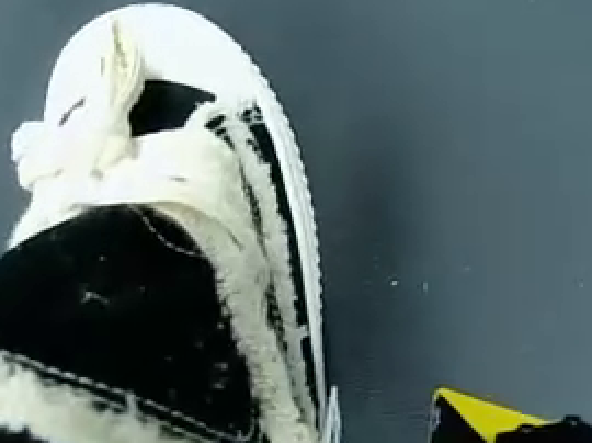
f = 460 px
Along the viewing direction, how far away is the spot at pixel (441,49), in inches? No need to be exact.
8
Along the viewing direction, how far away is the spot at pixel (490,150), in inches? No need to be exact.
8
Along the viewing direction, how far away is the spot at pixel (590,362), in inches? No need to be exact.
8
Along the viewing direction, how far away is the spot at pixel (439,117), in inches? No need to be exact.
8
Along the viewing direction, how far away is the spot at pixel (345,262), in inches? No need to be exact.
8
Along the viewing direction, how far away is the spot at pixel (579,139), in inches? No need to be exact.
8
